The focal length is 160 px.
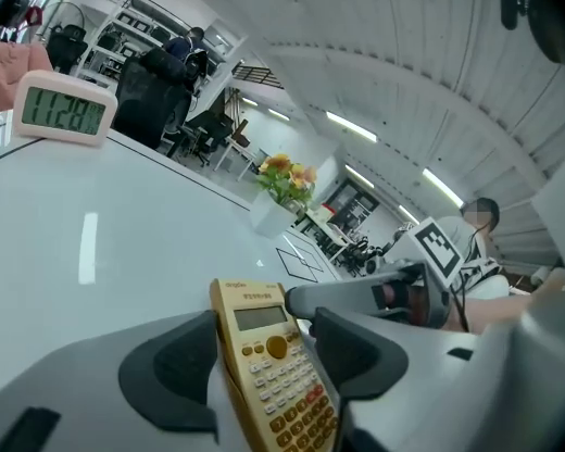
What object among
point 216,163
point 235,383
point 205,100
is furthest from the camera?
point 216,163

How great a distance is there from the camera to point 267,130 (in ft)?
14.87

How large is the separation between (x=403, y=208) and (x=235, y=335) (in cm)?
547.8

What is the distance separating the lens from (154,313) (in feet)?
0.28

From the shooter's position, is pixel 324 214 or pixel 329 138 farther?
pixel 329 138

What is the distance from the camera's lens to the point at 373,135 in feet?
8.46

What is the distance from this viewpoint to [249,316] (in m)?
0.10

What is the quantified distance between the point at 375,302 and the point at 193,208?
244 millimetres

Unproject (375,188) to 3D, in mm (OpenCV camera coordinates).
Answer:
(2737, -1113, 4512)

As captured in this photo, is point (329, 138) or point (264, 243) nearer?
point (264, 243)

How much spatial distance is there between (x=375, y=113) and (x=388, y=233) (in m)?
3.24

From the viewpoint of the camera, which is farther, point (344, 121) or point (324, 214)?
point (344, 121)

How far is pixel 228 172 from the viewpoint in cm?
369.8

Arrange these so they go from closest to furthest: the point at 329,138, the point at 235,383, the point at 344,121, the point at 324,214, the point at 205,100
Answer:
the point at 235,383 < the point at 324,214 < the point at 205,100 < the point at 344,121 < the point at 329,138

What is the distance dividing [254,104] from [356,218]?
470.5cm

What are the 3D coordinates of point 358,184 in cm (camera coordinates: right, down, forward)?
(229.9, -127.7, 475.9)

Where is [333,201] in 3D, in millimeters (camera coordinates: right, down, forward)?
(1463, -712, 4675)

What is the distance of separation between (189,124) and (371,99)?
294.1 centimetres

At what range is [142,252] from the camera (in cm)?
11.0

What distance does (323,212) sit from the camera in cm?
184.3

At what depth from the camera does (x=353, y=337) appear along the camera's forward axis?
2.22 inches

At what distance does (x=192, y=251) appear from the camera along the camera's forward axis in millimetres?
157

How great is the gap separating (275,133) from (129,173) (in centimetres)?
510.6
